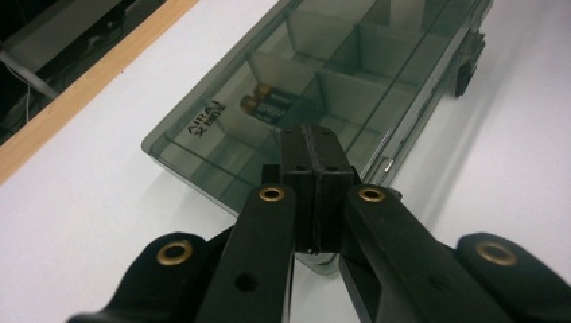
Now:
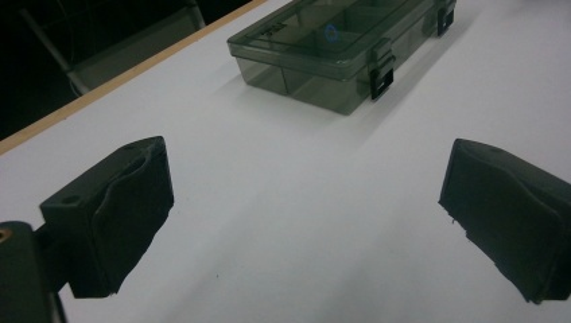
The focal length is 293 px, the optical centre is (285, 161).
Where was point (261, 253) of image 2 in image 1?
out of view
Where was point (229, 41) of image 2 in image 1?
[143, 148]
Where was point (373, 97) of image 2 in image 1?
hidden
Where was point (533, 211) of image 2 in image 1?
on the gripper
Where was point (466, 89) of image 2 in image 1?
[507, 228]
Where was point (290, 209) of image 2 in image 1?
out of view
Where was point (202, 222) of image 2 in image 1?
out of view
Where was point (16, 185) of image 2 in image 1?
out of view
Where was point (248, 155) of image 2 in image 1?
out of view
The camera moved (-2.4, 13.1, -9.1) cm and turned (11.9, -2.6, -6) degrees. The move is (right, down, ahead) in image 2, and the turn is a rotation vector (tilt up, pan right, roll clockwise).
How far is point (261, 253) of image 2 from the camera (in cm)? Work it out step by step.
Match in image 1: out of view, so can't triangulate
Depth ≈ 16.0 cm
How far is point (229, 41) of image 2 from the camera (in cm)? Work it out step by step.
Match in image 1: (143, 148)
Lens distortion: small
Corrected for the turn = (143, 148) rotated by (-11.9, 2.6, 6) degrees = (157, 195)
Parallax in y = 195 - 41 = 154 px
Pixels from centre = 195 - 161 = 34 px
Depth = (focal length × move down - pixels from centre × move ahead) / parallax = (293 × 13.1 - 34 × (-9.1)) / 154 = (3838.3 - (-309.4)) / 154 = 4147.7 / 154 = 26.9 cm
